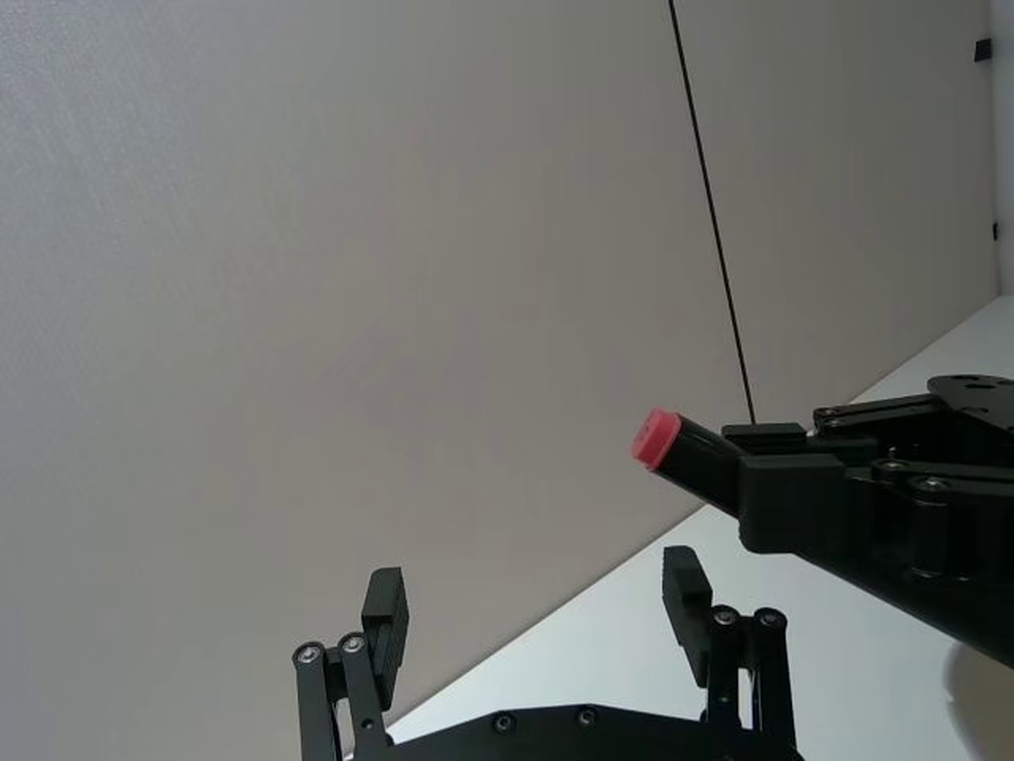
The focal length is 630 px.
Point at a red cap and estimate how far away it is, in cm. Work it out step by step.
Position in the image: (663, 424)
Edges: (642, 460), (670, 413)
Size in the image = √((670 - 642)² + (460 - 413)²) = 55 px
Real size ≈ 1.2 cm
Distance from the camera = focal length × real size / size in the image = 630 × 1.2 / 55 = 13.7 cm
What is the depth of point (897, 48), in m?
0.543
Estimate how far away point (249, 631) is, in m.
0.323
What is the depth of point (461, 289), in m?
0.363
